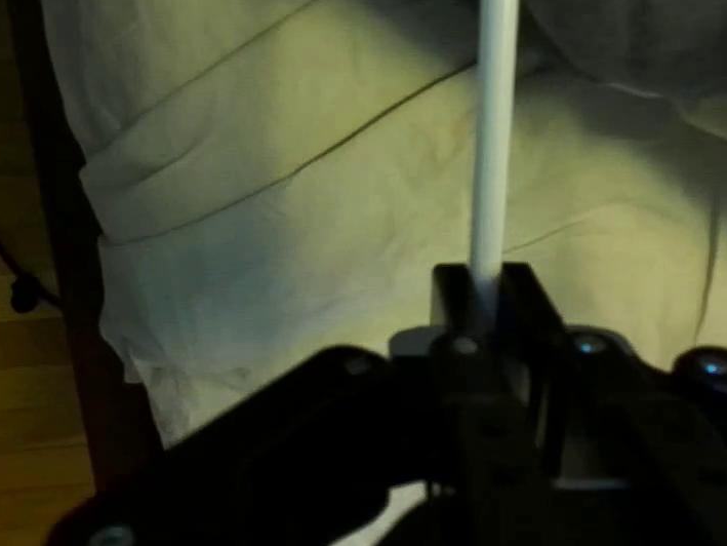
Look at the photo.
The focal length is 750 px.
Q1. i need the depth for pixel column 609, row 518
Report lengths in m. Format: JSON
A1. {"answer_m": 0.092}

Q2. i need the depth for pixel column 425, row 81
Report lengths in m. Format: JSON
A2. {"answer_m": 0.270}

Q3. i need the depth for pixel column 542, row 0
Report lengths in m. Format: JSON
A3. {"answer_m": 0.197}

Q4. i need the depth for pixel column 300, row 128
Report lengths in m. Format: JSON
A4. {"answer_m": 0.269}

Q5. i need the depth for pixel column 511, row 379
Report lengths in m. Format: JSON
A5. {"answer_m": 0.145}

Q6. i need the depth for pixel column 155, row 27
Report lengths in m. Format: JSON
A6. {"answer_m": 0.257}

